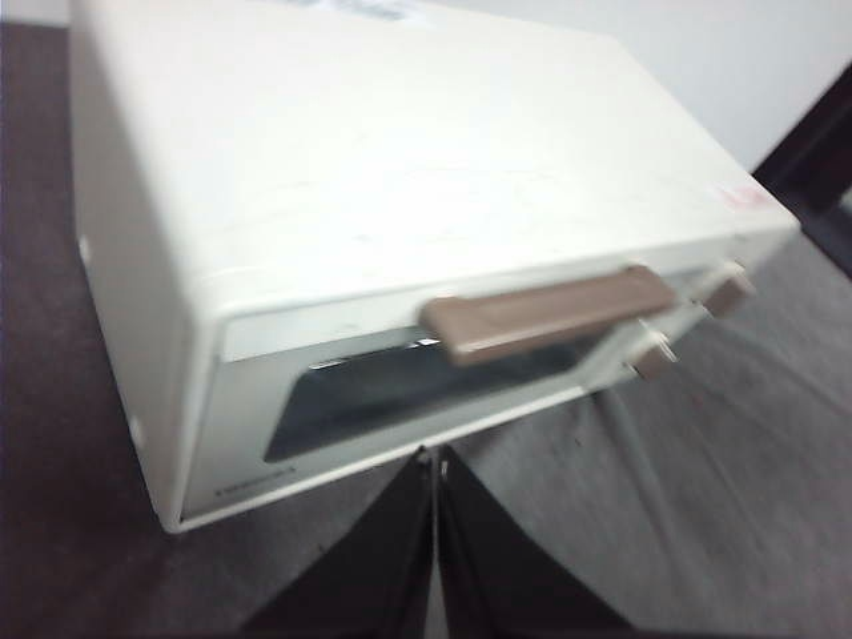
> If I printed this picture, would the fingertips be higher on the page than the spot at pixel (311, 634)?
Yes.
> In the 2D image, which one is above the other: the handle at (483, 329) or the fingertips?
In the 2D image, the handle at (483, 329) is above the fingertips.
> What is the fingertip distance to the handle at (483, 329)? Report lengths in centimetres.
9.9 centimeters from the fingertips.
